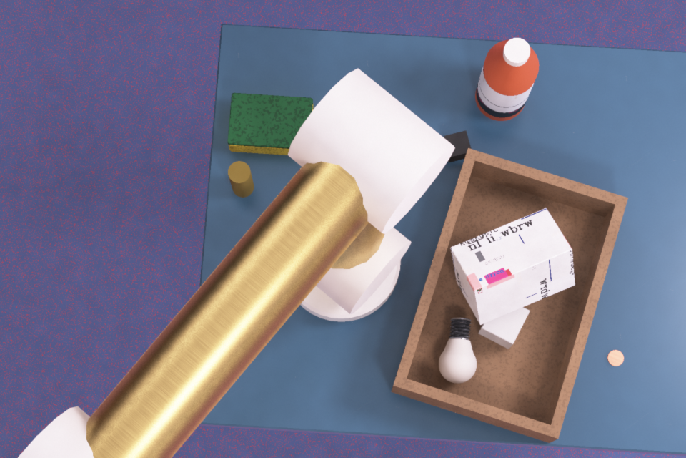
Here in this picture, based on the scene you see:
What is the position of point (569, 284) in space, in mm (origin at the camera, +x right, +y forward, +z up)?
(268, 1777, -66)

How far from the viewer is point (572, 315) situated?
1836 mm

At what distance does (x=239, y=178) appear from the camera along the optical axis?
5.890ft

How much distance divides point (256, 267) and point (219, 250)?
0.461 meters

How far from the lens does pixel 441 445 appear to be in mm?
2734

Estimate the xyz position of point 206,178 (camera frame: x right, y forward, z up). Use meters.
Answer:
(-0.257, 2.836, 0.095)

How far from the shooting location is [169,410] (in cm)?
138.8

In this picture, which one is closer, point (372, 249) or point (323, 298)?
point (372, 249)

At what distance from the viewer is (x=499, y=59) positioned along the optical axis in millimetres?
1745

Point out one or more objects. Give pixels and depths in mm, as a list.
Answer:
- box (513,265): 1725 mm
- cube (459,145): 1853 mm

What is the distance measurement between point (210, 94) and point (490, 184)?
1.111 meters

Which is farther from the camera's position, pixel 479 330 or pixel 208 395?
pixel 479 330

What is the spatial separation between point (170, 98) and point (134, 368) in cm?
151.2

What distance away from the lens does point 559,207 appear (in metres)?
1.863

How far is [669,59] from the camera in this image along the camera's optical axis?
75.06 inches

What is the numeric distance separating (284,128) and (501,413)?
0.437 m

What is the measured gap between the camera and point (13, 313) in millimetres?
2782
